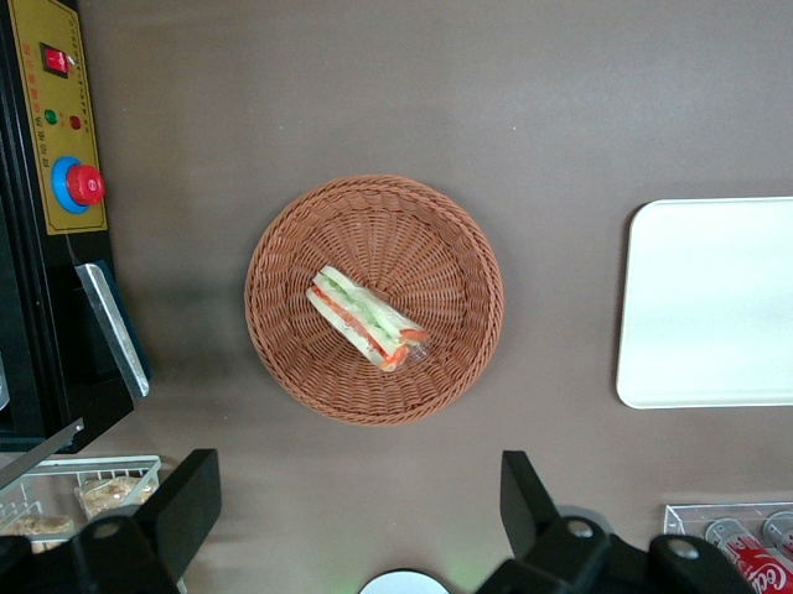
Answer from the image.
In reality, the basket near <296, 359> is 29.3 centimeters wide.
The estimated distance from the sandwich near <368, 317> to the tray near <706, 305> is 42.3 centimeters.
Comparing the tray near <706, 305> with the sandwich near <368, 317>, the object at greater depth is the tray.
